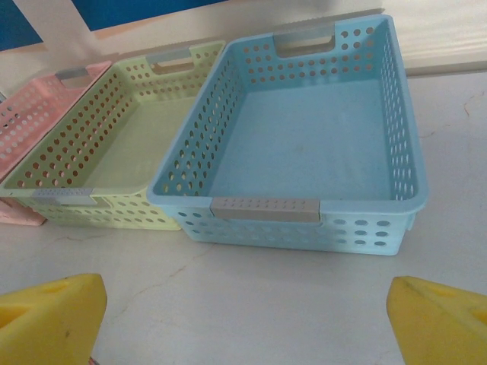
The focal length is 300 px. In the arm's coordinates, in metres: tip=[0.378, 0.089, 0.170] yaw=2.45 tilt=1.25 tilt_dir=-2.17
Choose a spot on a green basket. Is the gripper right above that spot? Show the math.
Green basket: at (87, 175)
Spot straight below the gripper: below the image
Error right in the image: about -0.279 m
Error up in the image: about 0.268 m
Image right, in the arm's axes = (cos(yaw), sin(yaw)) = (cos(2.45), sin(2.45)) = (-0.770, 0.638)
Image up, in the arm's axes = (-sin(yaw), cos(yaw)) = (-0.638, -0.770)
Move = error right * image right + error up * image up = -0.279 * (-0.770, 0.638) + 0.268 * (-0.638, -0.770) = (0.044, -0.384) m
Target = tip + move = (0.378, 0.089) + (0.044, -0.384) = (0.422, -0.295) m
Length of the move = sqrt(0.044^2 + (-0.384)^2) = 0.387 m
Lined up (within 0.02 m)? 0.387 >= 0.02, so no
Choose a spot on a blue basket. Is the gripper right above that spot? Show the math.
Blue basket: at (294, 152)
Spot straight below the gripper: below the image
Error right in the image: about 0.020 m
Error up in the image: about 0.230 m
Image right, in the arm's axes = (cos(yaw), sin(yaw)) = (cos(2.45), sin(2.45)) = (-0.770, 0.638)
Image up, in the arm's axes = (-sin(yaw), cos(yaw)) = (-0.638, -0.770)
Move = error right * image right + error up * image up = 0.020 * (-0.770, 0.638) + 0.230 * (-0.638, -0.770) = (-0.162, -0.164) m
Target = tip + move = (0.378, 0.089) + (-0.162, -0.164) = (0.216, -0.075) m
Length of the move = sqrt((-0.162)^2 + (-0.164)^2) = 0.231 m
Lined up (within 0.02 m)? 0.231 >= 0.02, so no
